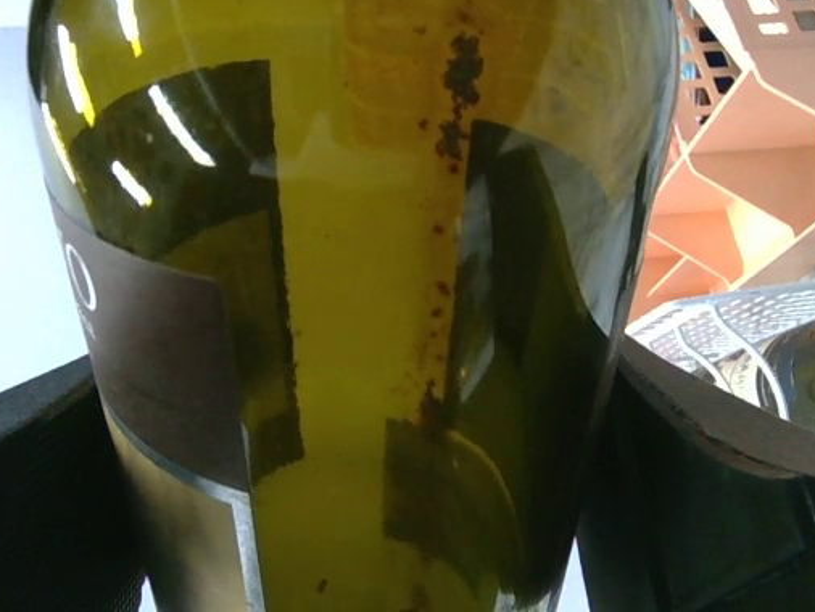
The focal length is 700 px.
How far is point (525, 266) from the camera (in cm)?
6.9
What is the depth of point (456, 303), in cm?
6.7
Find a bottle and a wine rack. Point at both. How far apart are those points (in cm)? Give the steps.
Bottle: at (355, 33), depth ≈ 5.8 cm
Wine rack: at (757, 165), depth ≈ 40.7 cm
Gap across the image ≈ 21.2 cm
Depth gap = 40.7 - 5.8 = 34.9 cm
Straight-line distance = sqrt(gap across the image^2 + depth gap^2) = sqrt(21.2^2 + 34.9^2) = 40.8 cm
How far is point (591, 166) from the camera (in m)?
0.069
